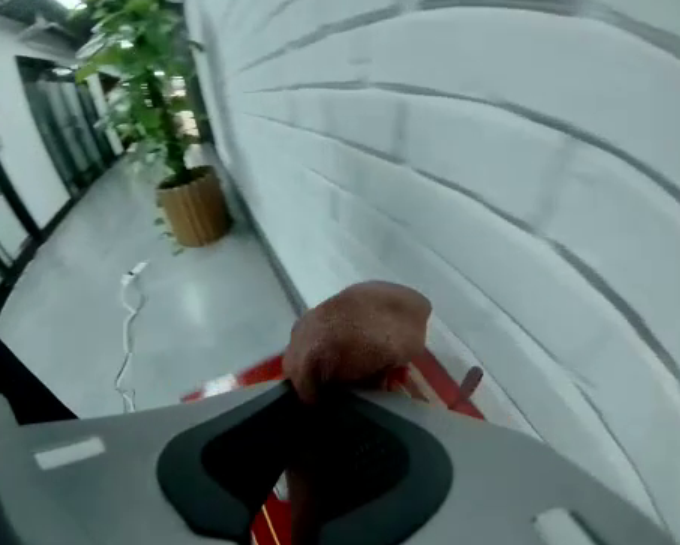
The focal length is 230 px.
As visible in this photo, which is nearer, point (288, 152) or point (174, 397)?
point (288, 152)

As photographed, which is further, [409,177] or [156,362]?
[156,362]

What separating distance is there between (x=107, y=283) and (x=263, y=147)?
1.283 m

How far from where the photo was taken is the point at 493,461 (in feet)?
0.153

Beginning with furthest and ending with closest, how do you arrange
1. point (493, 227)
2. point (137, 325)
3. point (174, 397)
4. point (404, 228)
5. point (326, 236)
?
point (137, 325)
point (174, 397)
point (326, 236)
point (404, 228)
point (493, 227)

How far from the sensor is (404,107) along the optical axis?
15.6 centimetres

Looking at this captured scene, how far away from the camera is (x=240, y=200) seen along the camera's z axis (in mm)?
1465

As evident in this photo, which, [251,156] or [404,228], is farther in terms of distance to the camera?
[251,156]

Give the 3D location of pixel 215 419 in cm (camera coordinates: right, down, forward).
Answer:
(-4.1, 5.0, 6.2)

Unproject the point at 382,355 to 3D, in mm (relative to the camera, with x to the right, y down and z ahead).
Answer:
(19, 37, 99)

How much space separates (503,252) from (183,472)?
0.190m

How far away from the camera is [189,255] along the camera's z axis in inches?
43.08

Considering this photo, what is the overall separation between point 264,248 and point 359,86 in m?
0.991

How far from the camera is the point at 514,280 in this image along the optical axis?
135 millimetres

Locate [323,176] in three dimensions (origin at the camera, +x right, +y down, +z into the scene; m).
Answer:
(-0.023, -0.144, 0.324)

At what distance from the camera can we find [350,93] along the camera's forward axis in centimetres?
19.7

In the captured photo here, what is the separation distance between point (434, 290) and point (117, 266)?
1.685 metres

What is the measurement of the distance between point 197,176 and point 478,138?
4.587 ft

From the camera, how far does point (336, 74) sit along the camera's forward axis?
198 mm

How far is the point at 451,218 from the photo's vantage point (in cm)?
16.6

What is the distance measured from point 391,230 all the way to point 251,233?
114.6 cm

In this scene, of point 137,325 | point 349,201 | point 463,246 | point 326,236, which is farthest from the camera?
point 137,325

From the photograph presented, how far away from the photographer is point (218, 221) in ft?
3.820
